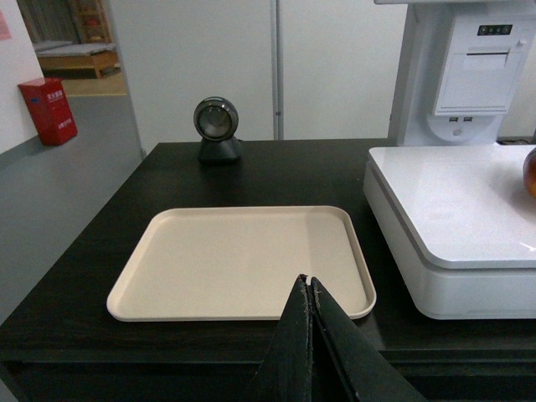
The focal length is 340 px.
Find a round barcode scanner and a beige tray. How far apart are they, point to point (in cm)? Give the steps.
Round barcode scanner: at (214, 115), depth ≈ 68.8 cm
Beige tray: at (203, 263), depth ≈ 45.1 cm
Gap across the image ≈ 26.6 cm
Depth gap = 68.8 − 45.1 = 23.7 cm
Total distance = √(gap across the image² + depth gap²) = √(26.6² + 23.7²) = 35.6 cm
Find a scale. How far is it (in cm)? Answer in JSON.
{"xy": [441, 105], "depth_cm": 54.8}
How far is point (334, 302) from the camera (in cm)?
8.5
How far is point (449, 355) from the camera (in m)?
0.333
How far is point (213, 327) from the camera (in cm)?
36.4
